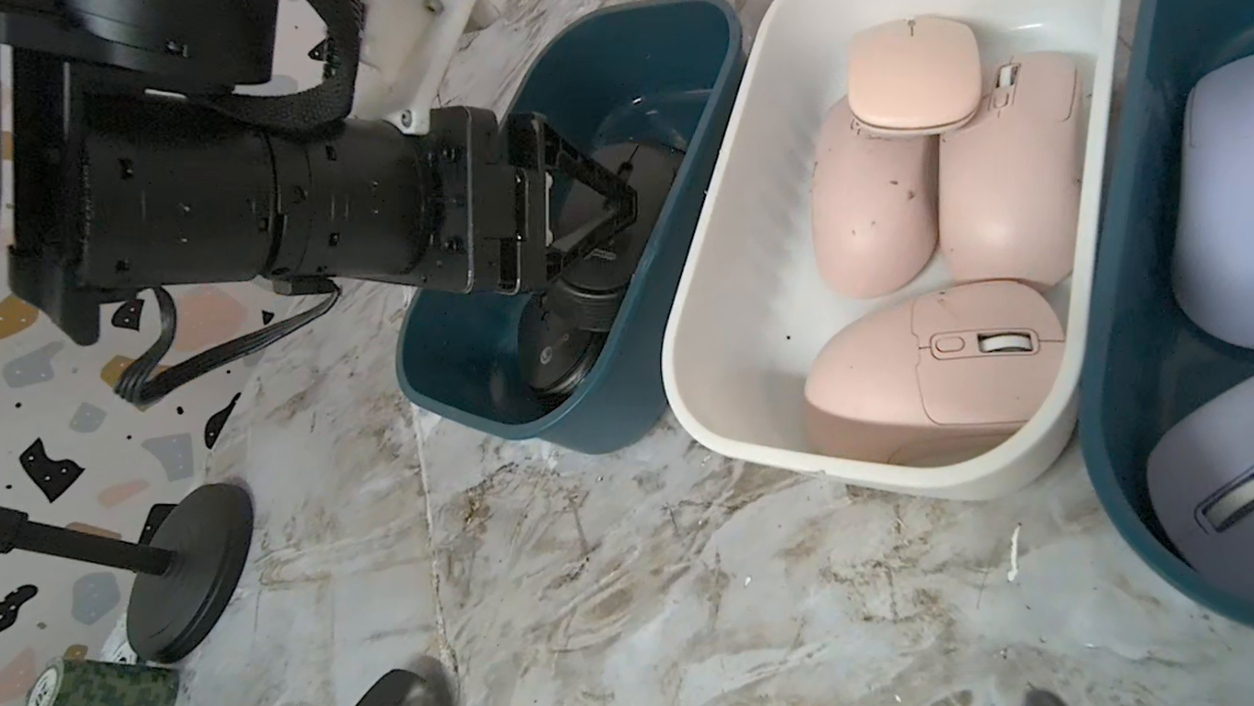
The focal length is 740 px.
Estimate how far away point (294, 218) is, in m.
0.233
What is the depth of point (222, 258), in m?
0.221
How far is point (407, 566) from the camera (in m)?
0.430
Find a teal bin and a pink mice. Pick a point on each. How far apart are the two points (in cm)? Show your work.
Teal bin: at (634, 76), depth ≈ 47.8 cm
Pink mice: at (1008, 159), depth ≈ 29.8 cm
Offset across the image ≈ 19.4 cm
Depth offset = 47.8 - 29.8 = 18.0 cm
Total distance = √(offset across the image² + depth offset²) = √(19.4² + 18.0²) = 26.5 cm
